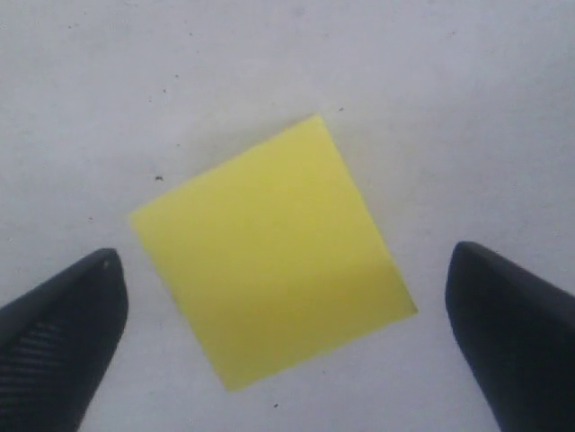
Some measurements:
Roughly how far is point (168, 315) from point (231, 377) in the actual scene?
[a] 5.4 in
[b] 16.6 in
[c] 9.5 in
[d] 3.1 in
d
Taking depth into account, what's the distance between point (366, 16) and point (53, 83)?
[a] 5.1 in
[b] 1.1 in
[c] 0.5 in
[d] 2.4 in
a
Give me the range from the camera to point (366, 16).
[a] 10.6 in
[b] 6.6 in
b
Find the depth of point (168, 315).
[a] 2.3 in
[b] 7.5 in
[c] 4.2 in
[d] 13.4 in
b
